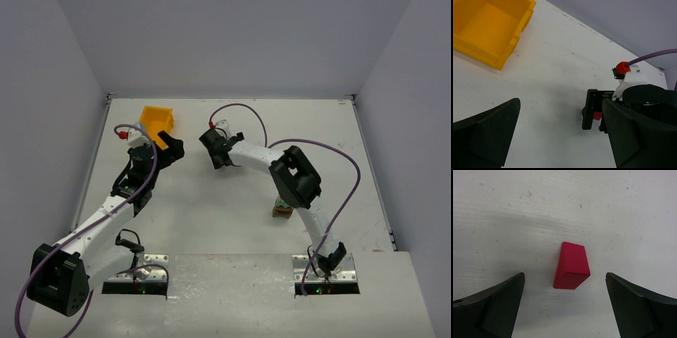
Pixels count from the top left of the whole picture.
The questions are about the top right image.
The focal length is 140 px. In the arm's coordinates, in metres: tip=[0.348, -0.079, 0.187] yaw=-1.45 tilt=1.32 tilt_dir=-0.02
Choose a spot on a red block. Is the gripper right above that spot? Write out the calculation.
Red block: pixel (596, 116)
Going straight down, the gripper lands at: (518, 128)
Error right in the picture ≈ 0.158 m
Error up in the picture ≈ 0.030 m
Picture right, in the arm's axes = (cos(yaw), sin(yaw)) = (cos(-1.45), sin(-1.45)) = (0.121, -0.993)
Picture up, in the arm's axes = (-sin(yaw), cos(yaw)) = (0.993, 0.121)
Move = error right × picture right + error up × picture up = 0.158 × (0.121, -0.993) + 0.030 × (0.993, 0.121) = (0.049, -0.153) m
New position = tip + move = (0.348, -0.079) + (0.049, -0.153) = (0.397, -0.232) m
Distance to move = √(0.049² + (-0.153)²) = 0.161 m
Lined up (within 0.02 m)? 0.161 ≥ 0.02, so no
